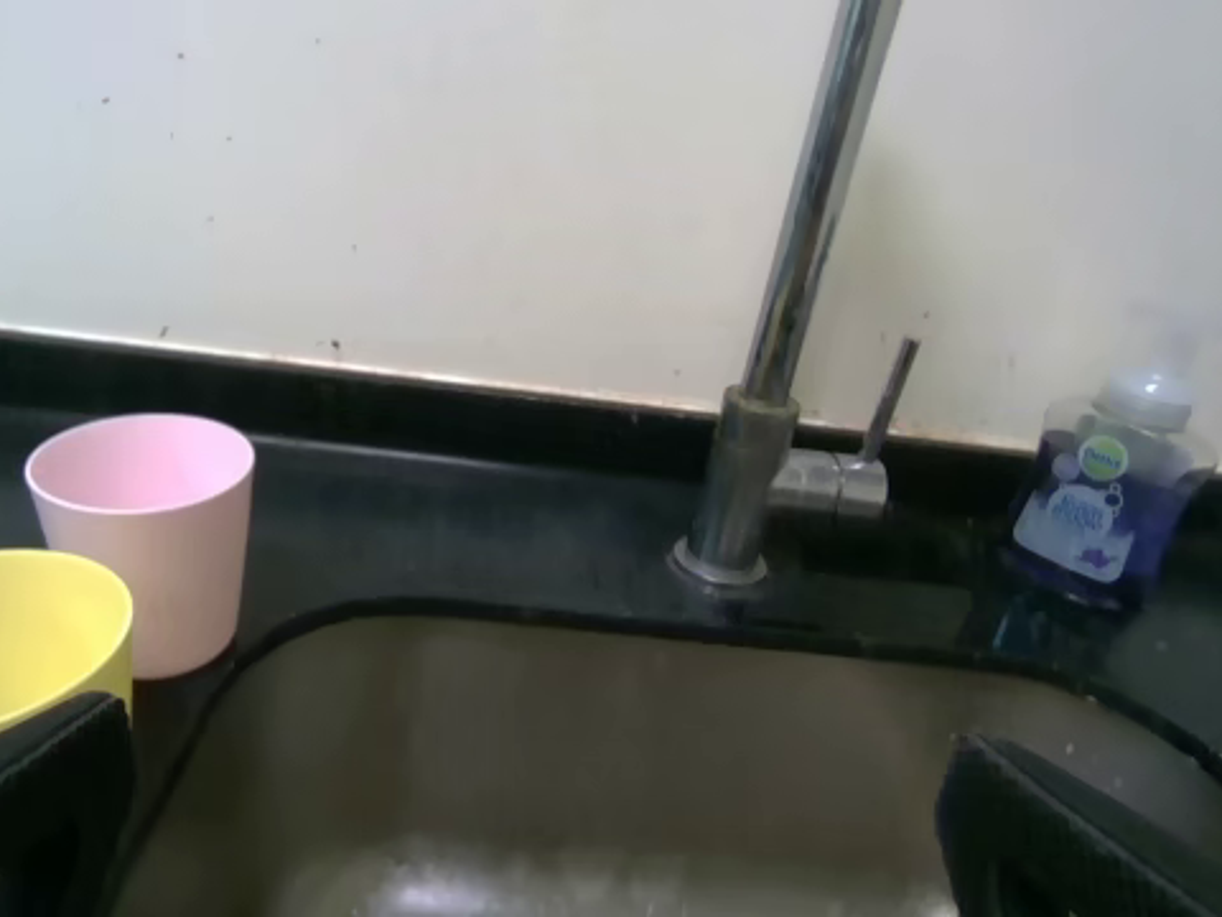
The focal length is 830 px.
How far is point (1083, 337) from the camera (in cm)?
50.6
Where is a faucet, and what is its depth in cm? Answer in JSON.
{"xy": [762, 475], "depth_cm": 41.5}
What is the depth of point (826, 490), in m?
0.46
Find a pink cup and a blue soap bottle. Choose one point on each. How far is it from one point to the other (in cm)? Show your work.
Pink cup: pixel (141, 475), depth: about 33.3 cm
Blue soap bottle: pixel (1126, 467), depth: about 42.7 cm
Offset in the image plane: about 46.4 cm
Depth offset = 42.7 - 33.3 = 9.4 cm
Distance = sqrt(offset in the image plane^2 + depth offset^2) = sqrt(46.4^2 + 9.4^2) = 47.3 cm
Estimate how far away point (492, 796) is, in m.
0.28
